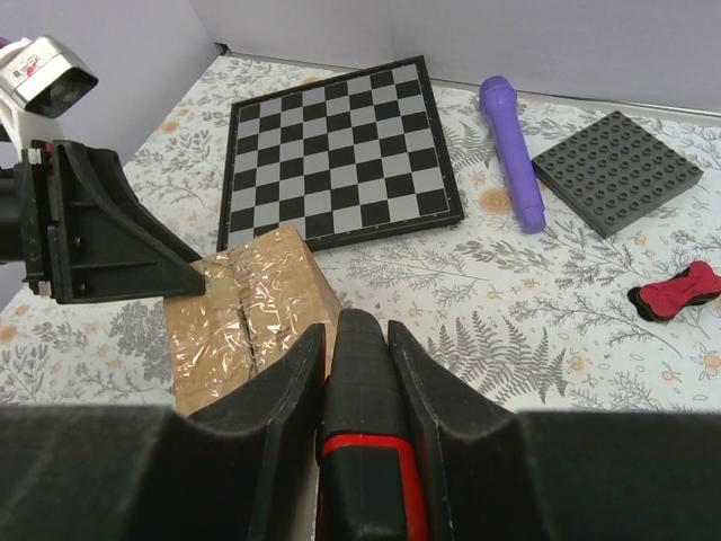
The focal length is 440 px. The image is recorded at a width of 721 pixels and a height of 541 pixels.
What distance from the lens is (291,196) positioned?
592 mm

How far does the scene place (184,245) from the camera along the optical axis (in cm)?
32.9

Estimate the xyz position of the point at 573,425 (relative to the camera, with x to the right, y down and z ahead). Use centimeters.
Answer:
(1.6, 1.1, 3.3)

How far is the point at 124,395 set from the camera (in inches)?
20.77

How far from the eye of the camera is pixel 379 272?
20.88 inches

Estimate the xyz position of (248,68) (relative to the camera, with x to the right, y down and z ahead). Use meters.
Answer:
(-0.204, -0.376, 0.799)

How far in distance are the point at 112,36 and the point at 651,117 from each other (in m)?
0.804

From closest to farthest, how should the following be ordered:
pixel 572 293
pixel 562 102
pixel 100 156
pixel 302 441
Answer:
pixel 302 441 < pixel 100 156 < pixel 572 293 < pixel 562 102

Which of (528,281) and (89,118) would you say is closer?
(528,281)

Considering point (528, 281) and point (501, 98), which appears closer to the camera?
point (528, 281)

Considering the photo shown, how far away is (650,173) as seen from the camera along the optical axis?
1.606ft

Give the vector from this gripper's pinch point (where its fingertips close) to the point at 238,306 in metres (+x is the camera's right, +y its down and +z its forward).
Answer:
(-0.078, 0.001, 0.138)

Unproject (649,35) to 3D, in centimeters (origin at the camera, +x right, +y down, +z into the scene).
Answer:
(33.5, -27.9, 50.8)

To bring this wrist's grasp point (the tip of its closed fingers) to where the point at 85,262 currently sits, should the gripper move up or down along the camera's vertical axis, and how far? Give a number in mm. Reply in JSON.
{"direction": "up", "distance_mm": 28}

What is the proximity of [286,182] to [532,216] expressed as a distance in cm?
32.1

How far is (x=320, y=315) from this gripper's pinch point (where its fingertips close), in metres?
0.125

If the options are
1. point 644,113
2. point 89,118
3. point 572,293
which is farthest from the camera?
point 89,118

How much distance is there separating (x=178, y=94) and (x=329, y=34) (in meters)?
0.323

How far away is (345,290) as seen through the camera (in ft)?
1.734

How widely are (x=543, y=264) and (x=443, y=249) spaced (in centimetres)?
11.2

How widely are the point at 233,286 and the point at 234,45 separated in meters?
0.728

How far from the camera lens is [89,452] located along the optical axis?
0.104 feet

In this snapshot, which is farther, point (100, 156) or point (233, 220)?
point (233, 220)

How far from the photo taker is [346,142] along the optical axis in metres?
0.618

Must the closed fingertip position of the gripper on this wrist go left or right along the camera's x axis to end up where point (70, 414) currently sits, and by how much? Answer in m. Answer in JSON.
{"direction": "left", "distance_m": 0.021}

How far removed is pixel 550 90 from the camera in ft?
2.047

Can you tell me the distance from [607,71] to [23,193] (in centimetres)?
63.9
